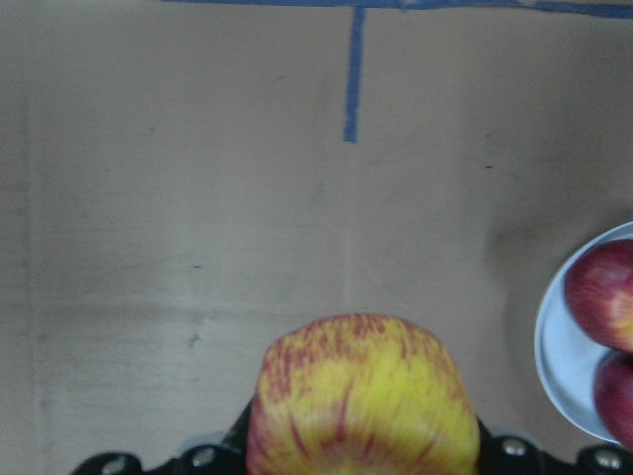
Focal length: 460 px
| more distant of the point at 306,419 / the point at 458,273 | the point at 458,273 |
